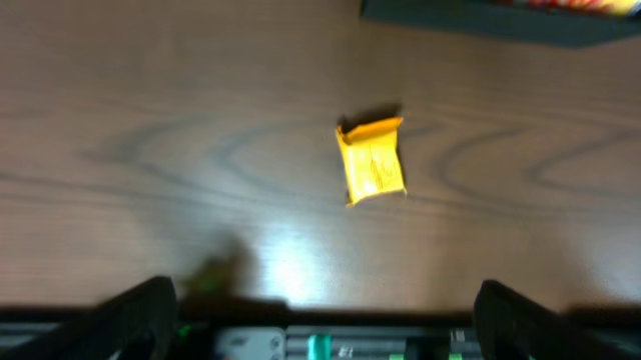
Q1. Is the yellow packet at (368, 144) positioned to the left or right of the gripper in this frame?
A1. right

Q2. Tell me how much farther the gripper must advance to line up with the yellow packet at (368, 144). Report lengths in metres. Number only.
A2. 0.200

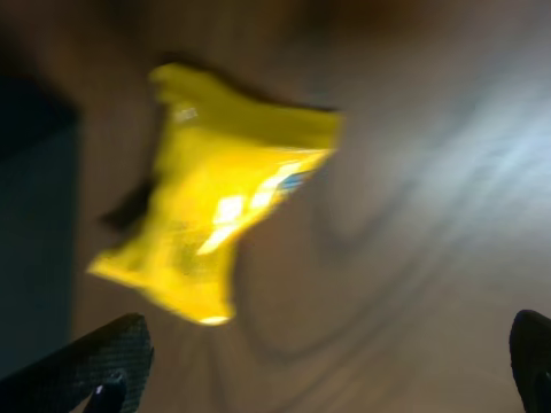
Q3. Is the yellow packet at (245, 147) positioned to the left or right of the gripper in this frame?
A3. left

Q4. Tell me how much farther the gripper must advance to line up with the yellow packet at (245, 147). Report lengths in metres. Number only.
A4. 0.044

